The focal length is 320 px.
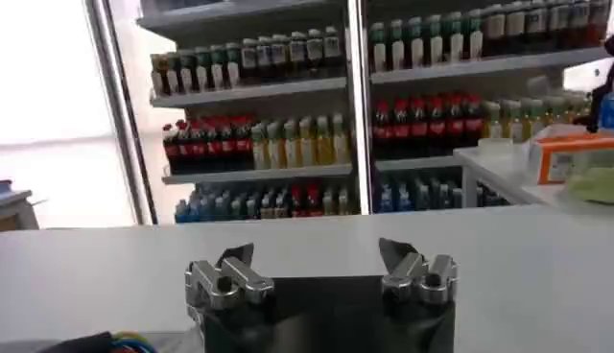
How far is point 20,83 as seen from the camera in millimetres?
2189

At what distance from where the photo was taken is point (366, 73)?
116.0cm

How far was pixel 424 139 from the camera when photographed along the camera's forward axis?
1316mm

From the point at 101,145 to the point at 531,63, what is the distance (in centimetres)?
255.0

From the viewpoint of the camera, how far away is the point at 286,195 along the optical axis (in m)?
1.52

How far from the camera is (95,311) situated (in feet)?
1.31

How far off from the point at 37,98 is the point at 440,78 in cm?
262.4

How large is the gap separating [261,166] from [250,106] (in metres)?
0.43

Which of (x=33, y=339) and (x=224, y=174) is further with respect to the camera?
(x=224, y=174)

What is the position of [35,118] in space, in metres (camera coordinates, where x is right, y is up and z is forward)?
(-1.963, 0.457, 2.246)

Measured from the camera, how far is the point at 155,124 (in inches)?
83.34

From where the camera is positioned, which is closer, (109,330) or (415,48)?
(109,330)

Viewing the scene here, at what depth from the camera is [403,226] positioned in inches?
21.87

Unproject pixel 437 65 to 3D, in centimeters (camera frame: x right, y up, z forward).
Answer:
(50.1, 45.9, 124.3)

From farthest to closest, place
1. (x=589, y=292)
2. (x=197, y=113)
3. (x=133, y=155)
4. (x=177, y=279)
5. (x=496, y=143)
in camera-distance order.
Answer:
(x=133, y=155) > (x=197, y=113) > (x=496, y=143) > (x=177, y=279) > (x=589, y=292)

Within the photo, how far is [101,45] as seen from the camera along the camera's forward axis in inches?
79.73

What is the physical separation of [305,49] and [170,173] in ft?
2.75

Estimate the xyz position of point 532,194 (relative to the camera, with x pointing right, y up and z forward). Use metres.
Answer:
(0.463, -0.024, 0.656)

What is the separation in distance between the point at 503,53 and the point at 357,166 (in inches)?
28.80

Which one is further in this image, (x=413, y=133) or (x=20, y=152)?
(x=20, y=152)

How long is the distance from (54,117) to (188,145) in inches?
59.28

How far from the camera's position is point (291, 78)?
1.39 meters

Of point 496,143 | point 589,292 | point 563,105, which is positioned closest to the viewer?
point 589,292
